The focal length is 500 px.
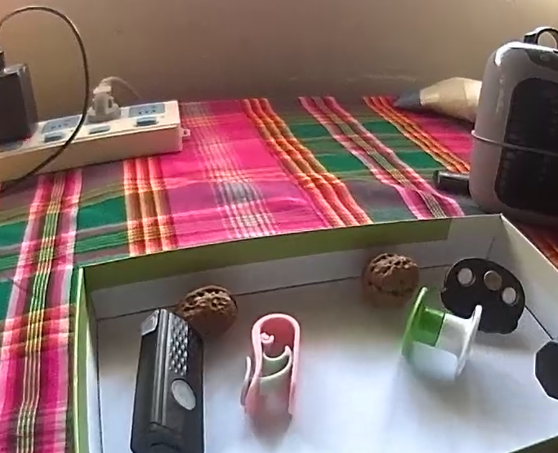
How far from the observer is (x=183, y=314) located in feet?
0.731

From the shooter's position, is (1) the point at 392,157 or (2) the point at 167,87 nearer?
(1) the point at 392,157

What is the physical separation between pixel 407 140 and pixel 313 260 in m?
0.258

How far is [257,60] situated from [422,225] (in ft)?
1.327

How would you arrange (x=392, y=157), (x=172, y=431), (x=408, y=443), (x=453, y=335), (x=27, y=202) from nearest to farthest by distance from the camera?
1. (x=172, y=431)
2. (x=408, y=443)
3. (x=453, y=335)
4. (x=27, y=202)
5. (x=392, y=157)

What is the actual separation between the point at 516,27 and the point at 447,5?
0.379 ft

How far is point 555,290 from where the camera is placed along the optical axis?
242 mm

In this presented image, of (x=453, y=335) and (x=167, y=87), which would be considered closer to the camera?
(x=453, y=335)

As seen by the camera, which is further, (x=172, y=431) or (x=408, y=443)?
(x=408, y=443)

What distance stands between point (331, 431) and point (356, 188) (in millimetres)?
215

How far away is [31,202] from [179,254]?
19.2 cm

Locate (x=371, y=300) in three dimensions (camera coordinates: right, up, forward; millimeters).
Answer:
(48, -38, 256)

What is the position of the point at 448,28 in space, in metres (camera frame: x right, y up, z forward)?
(0.222, 0.279, 0.620)

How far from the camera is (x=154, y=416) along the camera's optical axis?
0.164 metres

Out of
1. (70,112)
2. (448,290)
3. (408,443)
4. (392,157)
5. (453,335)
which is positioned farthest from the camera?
(70,112)

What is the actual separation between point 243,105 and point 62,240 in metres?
0.284

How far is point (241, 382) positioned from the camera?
21.3 cm

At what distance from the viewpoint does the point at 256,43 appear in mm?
596

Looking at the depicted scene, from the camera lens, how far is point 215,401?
8.02 inches

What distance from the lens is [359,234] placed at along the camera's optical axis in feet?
0.867

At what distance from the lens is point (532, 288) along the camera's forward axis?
261 millimetres

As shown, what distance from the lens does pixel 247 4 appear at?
0.570 m

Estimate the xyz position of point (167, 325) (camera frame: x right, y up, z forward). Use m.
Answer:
(-0.047, -0.041, 0.205)
